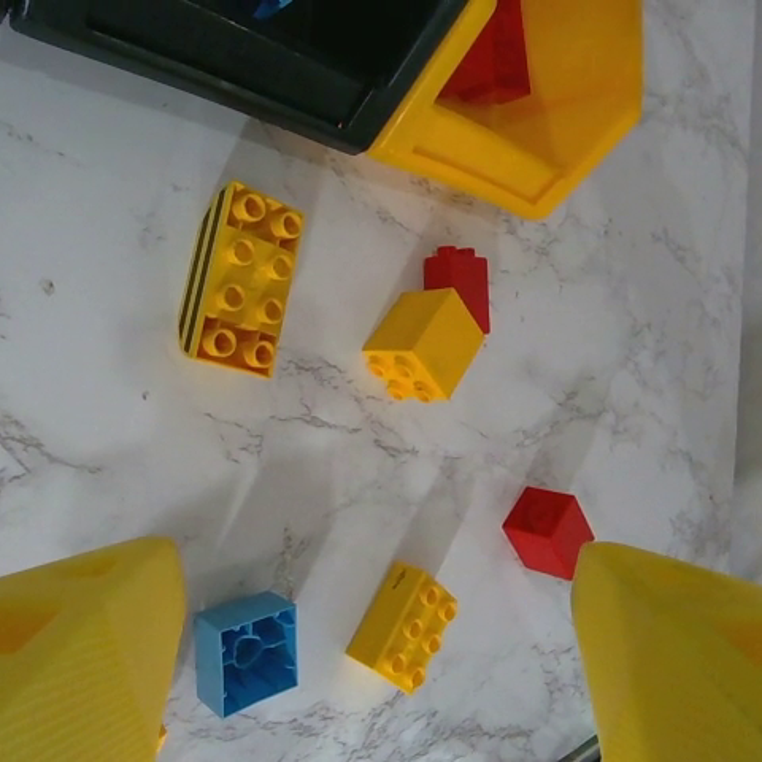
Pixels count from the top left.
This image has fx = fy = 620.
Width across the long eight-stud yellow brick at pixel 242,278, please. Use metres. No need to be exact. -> Somewhere near 0.04 m.
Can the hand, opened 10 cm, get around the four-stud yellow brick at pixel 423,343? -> Yes
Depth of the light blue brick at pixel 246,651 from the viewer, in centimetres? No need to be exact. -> That's 23 cm.
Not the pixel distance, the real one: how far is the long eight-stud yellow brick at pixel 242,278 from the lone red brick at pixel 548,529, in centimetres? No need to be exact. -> Somewhere around 22 cm.
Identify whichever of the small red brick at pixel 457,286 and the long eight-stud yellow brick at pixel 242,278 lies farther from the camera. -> It's the small red brick.
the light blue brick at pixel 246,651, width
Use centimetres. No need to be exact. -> Around 4 cm, I'd say.
